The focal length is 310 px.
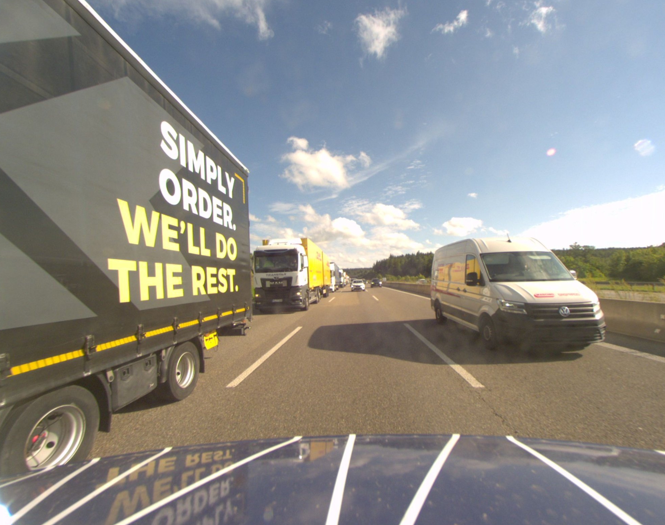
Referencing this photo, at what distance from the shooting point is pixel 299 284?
1519cm

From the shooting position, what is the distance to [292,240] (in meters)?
17.2

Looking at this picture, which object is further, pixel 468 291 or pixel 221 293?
pixel 468 291

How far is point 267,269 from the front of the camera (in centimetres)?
1644

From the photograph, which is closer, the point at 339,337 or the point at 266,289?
the point at 339,337

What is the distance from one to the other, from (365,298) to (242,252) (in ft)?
65.1

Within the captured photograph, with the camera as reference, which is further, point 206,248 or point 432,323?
point 432,323

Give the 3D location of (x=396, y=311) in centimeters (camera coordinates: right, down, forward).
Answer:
(321, 245, 1495)

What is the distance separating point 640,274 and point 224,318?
61.2m

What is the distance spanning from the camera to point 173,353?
3.86 m

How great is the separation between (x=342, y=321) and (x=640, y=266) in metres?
55.0

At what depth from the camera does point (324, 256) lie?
27.2 metres

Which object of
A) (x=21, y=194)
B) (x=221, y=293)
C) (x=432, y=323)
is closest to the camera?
(x=21, y=194)

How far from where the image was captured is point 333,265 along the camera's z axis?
42340 millimetres

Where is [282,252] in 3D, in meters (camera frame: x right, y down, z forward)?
(-2.40, -0.44, 15.43)

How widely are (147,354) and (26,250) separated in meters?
1.50

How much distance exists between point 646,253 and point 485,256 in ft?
210

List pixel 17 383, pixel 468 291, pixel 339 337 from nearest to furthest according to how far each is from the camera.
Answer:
pixel 17 383, pixel 468 291, pixel 339 337

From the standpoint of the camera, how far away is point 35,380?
223cm

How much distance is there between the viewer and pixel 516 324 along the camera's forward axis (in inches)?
254

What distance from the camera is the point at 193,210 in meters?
4.45

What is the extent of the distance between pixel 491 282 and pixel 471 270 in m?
0.73

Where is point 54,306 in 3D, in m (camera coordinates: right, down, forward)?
(-2.10, 0.34, 2.46)
